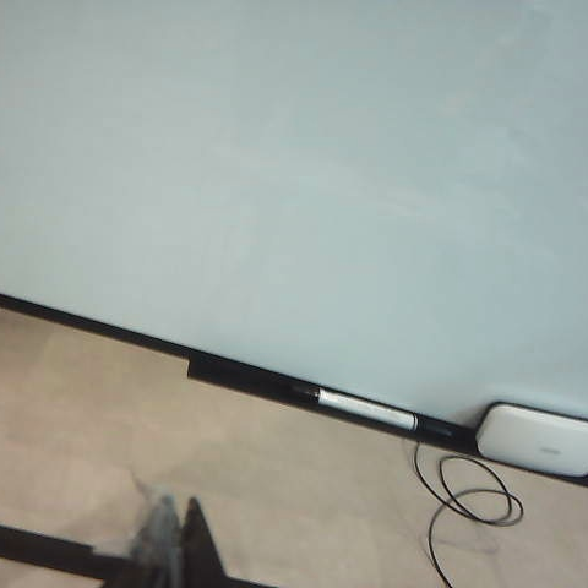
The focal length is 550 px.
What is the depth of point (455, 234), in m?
0.500
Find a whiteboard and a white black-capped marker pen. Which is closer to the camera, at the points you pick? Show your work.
Whiteboard: at (352, 196), depth ≈ 48.9 cm
White black-capped marker pen: at (347, 403), depth ≈ 57.6 cm
Comparison: 48.9 < 57.6
Answer: whiteboard
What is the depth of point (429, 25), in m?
0.422
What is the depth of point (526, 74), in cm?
43.4
